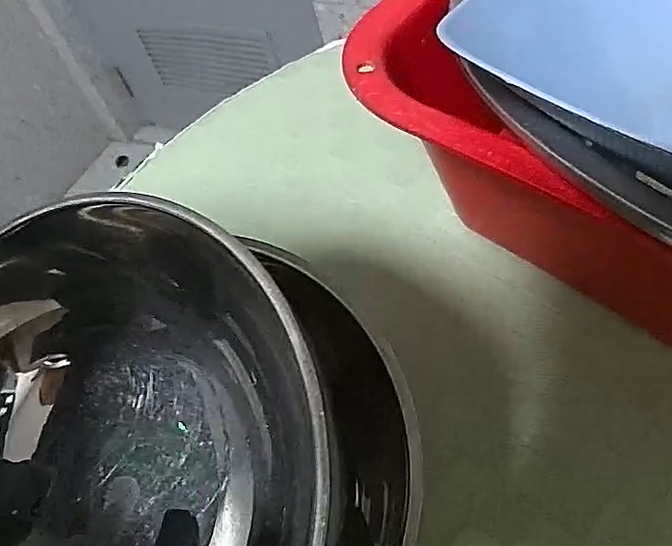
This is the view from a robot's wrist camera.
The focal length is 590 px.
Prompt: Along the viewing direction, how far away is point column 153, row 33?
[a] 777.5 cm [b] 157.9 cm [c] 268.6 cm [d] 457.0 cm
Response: b

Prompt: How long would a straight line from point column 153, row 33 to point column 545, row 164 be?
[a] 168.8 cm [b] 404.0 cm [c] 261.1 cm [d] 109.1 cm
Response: a

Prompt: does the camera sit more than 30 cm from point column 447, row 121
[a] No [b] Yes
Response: a

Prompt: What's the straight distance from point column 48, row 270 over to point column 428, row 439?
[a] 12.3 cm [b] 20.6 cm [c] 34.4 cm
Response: a

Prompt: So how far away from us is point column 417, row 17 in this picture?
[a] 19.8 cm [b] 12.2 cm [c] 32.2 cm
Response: a

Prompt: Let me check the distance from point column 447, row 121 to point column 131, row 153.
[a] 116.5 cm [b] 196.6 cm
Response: b

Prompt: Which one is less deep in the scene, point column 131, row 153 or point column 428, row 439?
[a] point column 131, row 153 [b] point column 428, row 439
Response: b

